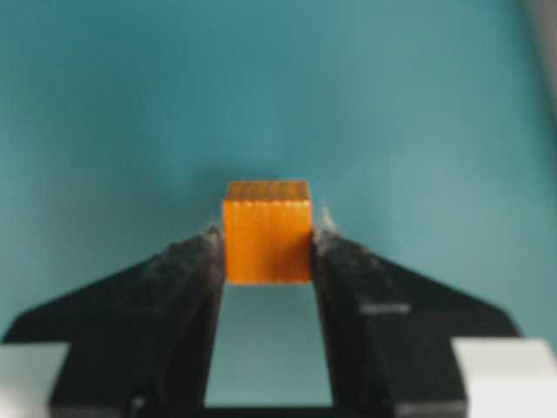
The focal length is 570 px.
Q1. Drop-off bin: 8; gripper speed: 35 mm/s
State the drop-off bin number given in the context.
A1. Bin 8

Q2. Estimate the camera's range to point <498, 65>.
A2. Somewhere near 7.7 inches.

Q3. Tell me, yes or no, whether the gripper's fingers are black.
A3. Yes, they are black.

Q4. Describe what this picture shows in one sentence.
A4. A small orange block sits between the two black fingers of a gripper, above a plain blue-green surface.

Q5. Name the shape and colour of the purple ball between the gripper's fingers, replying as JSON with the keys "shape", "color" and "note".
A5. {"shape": "block", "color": "orange", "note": "There is no purple ball; the object between the fingers is an orange block."}

